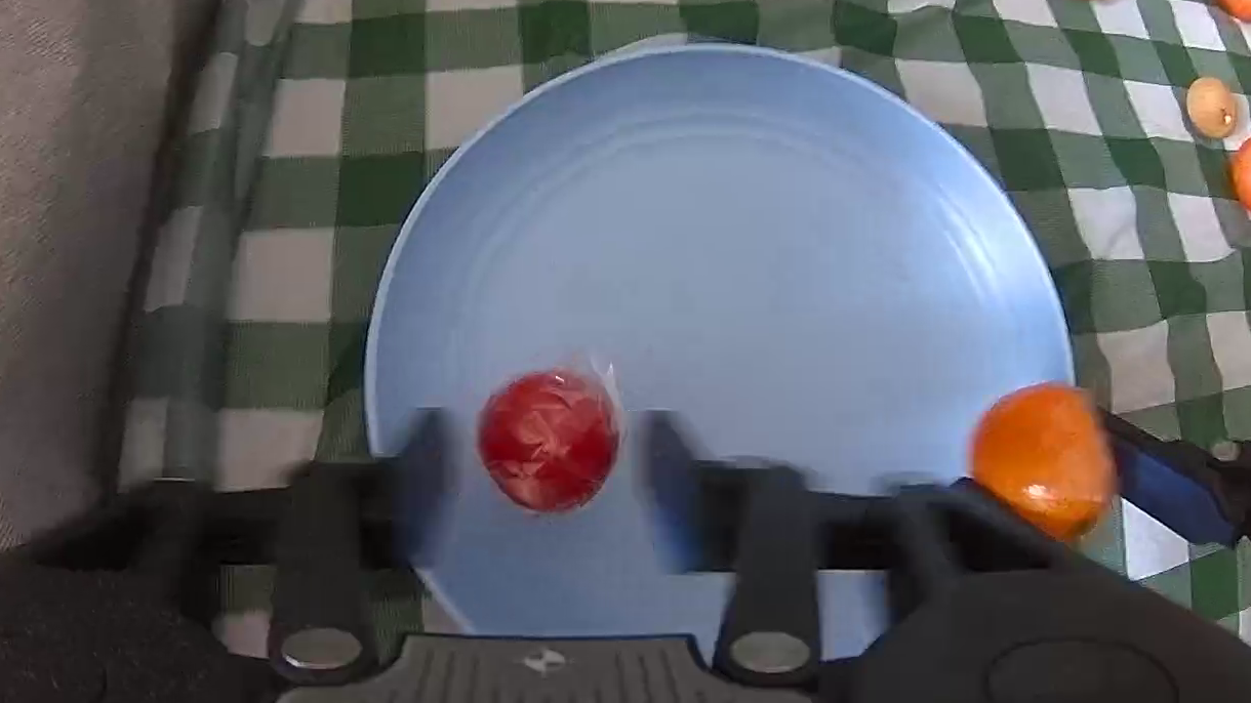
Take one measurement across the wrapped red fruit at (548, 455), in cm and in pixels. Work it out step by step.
Actual size ≈ 3.3 cm
Edges: (548, 371), (548, 512)
Size in the image = 512 − 371 = 141 px
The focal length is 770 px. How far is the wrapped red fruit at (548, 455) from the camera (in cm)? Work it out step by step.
Depth = focal length × actual size ÷ size in the image = 770 × 3.3 ÷ 141 = 18.0 cm
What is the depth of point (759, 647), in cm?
6.0
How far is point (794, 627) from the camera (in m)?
0.063
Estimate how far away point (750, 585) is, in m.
0.071
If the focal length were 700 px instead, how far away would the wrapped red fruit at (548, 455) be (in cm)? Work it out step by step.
Depth = focal length × actual size ÷ size in the image = 700 × 3.3 ÷ 141 = 16.4 cm
